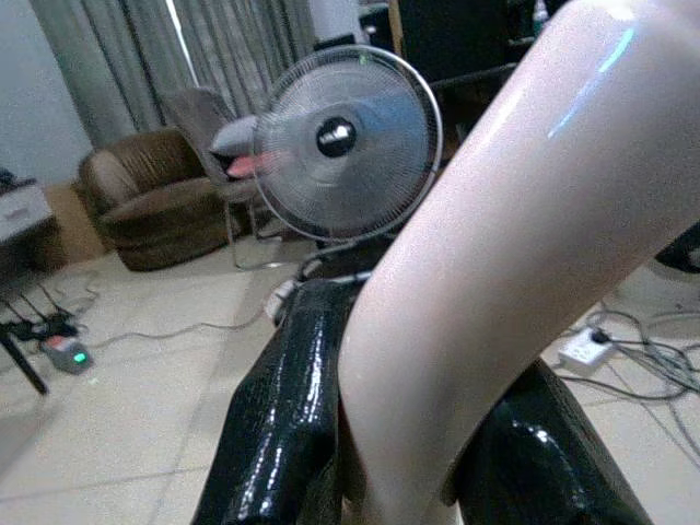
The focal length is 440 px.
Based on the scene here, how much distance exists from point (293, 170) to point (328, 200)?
103 millimetres

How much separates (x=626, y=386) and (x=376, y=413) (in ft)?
3.46

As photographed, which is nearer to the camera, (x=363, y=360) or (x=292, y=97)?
(x=363, y=360)

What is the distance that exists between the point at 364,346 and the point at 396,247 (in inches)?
0.58

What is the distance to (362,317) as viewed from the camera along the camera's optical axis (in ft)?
0.21

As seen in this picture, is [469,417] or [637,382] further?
[637,382]

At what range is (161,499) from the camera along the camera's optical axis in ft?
3.06

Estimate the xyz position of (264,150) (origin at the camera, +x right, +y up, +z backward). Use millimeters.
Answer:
(-192, 240, -990)

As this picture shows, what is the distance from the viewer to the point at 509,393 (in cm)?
6.0

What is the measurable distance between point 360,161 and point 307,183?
124mm

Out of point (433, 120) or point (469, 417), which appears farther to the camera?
point (433, 120)

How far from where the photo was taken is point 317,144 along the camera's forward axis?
3.108 feet

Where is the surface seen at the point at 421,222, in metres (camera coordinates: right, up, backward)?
(0.010, 0.005, -0.061)

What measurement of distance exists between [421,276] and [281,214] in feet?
3.14

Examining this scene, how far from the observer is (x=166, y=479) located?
3.205ft

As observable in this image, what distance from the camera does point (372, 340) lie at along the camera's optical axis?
0.200ft

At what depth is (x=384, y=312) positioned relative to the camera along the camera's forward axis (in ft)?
0.20

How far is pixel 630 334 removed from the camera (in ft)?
3.40

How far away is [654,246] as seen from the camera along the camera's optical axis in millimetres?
64

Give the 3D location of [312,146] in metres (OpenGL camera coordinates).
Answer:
(-0.081, 0.241, -0.957)
